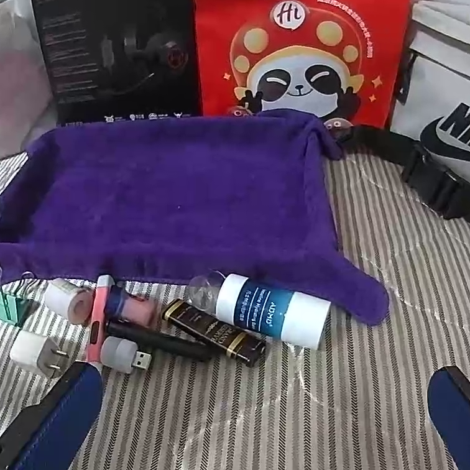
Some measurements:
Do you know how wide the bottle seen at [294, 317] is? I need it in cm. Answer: 3.3 cm
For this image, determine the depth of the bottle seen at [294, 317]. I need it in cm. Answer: 24.7 cm
